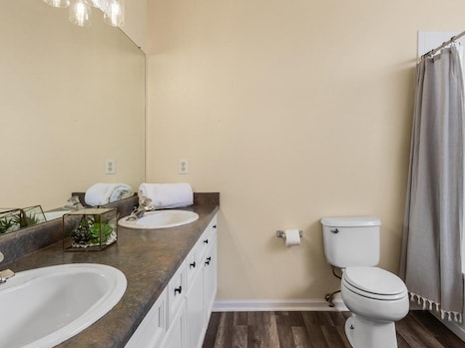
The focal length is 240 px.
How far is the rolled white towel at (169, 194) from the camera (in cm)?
164.4
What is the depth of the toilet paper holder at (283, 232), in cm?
181.7
